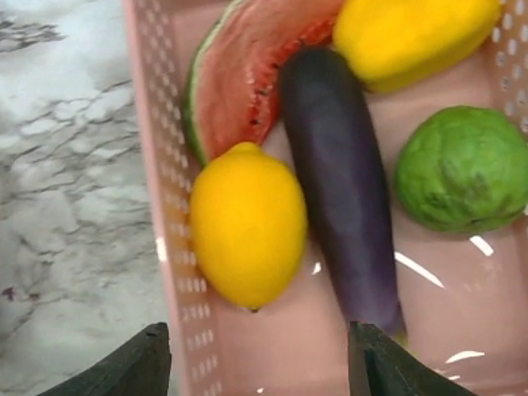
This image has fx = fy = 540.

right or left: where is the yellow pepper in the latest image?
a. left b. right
b
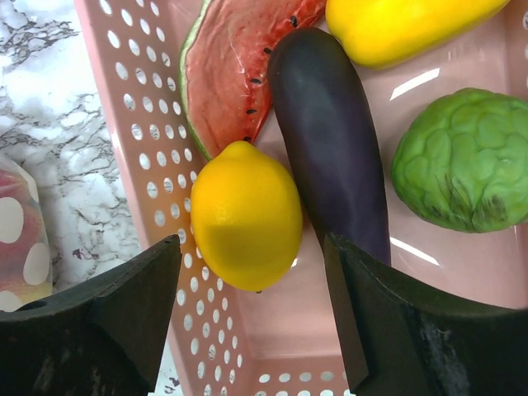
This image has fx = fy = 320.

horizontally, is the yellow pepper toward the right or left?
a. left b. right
b
